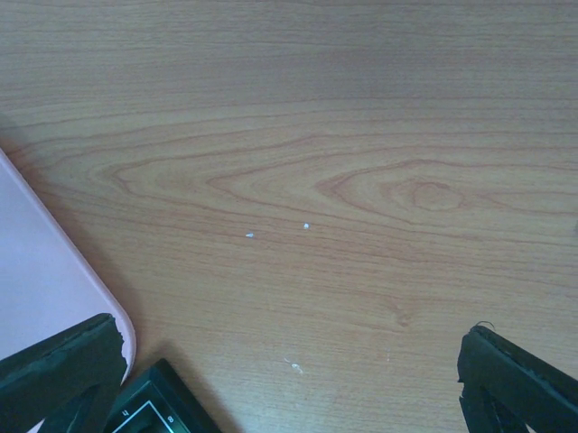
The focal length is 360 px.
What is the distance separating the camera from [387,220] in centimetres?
21.0

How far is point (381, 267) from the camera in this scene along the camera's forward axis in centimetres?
20.9

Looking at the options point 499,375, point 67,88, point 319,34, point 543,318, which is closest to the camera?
point 499,375

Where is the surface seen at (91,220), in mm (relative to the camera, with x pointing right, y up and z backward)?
(-133, -3, -236)

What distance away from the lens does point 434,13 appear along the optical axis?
215mm

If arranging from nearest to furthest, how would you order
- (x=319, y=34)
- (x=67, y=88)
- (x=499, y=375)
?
(x=499, y=375)
(x=319, y=34)
(x=67, y=88)

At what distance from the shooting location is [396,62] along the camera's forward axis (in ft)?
0.710

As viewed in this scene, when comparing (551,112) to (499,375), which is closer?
(499,375)

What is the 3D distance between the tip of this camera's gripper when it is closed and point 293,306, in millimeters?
120

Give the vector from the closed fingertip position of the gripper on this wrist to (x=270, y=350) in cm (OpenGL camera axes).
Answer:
(-1.3, -4.8, -11.8)

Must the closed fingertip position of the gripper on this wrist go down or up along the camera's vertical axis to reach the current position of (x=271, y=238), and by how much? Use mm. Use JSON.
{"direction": "up", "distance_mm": 20}

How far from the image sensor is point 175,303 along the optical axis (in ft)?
0.735

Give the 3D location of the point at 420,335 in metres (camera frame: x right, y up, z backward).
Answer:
(0.075, -0.069, -0.203)

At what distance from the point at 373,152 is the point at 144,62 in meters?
0.167

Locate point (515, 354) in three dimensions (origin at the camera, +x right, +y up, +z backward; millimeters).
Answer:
(48, -29, -74)

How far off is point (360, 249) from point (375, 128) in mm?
74

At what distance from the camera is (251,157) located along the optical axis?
0.224 metres

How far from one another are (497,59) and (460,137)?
2.06 inches

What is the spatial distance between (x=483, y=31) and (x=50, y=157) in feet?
0.966

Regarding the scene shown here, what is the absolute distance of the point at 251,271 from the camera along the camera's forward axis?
219 millimetres

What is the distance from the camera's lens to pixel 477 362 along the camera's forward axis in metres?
0.084

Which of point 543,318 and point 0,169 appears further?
point 0,169

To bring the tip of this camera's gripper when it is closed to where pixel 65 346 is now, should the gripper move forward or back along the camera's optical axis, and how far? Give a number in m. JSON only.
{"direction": "back", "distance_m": 0.024}

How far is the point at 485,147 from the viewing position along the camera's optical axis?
20.6 centimetres

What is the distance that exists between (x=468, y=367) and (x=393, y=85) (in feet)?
0.573

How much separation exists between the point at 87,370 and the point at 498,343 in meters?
0.092

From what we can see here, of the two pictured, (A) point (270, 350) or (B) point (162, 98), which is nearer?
(A) point (270, 350)
